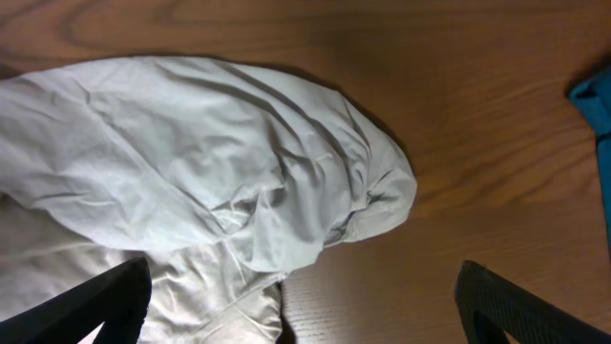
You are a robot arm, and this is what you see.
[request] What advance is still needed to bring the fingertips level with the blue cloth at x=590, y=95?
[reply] 23.8 cm.
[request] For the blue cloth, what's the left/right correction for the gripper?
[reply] Right: 28.3 cm.
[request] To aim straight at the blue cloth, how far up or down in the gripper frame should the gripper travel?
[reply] Up: 1.3 cm.
